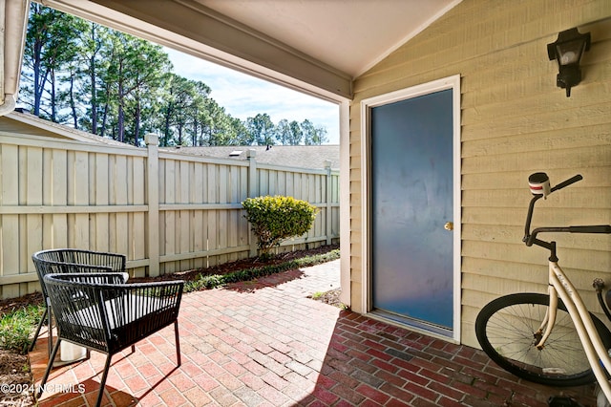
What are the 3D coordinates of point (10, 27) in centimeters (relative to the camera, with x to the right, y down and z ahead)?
(-175, -104, 184)

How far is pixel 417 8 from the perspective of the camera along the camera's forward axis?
258 cm

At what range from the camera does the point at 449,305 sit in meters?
2.83

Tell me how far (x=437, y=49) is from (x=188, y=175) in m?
3.94

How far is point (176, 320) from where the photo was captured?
2.33 metres

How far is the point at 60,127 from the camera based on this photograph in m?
6.40

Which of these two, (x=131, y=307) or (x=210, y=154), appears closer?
(x=131, y=307)

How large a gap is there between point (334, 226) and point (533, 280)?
5.67 m

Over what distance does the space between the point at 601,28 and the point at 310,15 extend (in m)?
1.97

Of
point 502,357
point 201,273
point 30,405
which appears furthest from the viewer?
point 201,273

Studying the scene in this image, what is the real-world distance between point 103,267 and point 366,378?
2.28 m

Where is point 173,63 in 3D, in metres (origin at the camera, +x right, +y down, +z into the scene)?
(-8.49, -8.98, 19.94)

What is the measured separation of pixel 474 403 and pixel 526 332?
82 cm

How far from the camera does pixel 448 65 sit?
271 cm

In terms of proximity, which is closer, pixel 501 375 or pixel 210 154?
pixel 501 375

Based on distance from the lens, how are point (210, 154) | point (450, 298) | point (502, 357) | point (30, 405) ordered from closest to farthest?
point (30, 405) → point (502, 357) → point (450, 298) → point (210, 154)

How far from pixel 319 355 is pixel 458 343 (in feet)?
4.00

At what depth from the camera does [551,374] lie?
2166 mm

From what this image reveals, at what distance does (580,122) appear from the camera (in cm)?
212

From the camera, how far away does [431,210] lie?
291 centimetres

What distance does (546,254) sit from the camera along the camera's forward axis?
2260 mm

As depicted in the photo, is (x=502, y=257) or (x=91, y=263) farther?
(x=91, y=263)

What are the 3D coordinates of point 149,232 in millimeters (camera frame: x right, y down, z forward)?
(-2289, 427, 4555)
